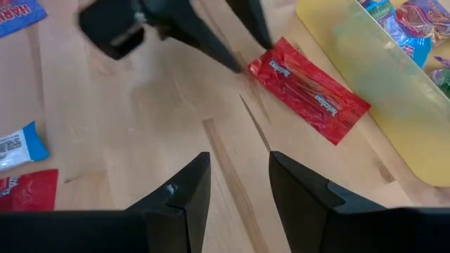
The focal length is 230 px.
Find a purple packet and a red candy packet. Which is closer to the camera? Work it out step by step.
Purple packet: pixel (22, 13), depth ≈ 25.7 cm
Red candy packet: pixel (328, 106), depth ≈ 20.9 cm
Comparison: 20.9 < 25.7
Closer: red candy packet
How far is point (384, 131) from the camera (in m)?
0.20
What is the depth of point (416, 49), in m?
0.23
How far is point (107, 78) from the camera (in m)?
0.23
